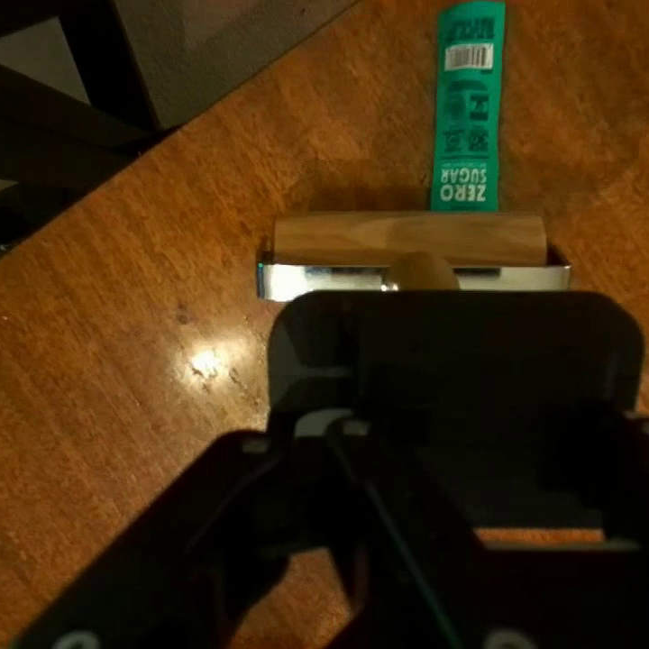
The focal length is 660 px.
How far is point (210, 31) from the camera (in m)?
1.024
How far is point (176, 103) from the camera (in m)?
1.038
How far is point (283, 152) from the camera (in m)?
0.334
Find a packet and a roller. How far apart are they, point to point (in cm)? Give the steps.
Packet: at (467, 113), depth: about 31.7 cm
Roller: at (411, 239), depth: about 25.1 cm
Gap in the image plane: about 7.7 cm
Depth gap = 31.7 - 25.1 = 6.6 cm
Straight-line distance = sqrt(gap in the image plane^2 + depth gap^2) = sqrt(7.7^2 + 6.6^2) = 10.1 cm
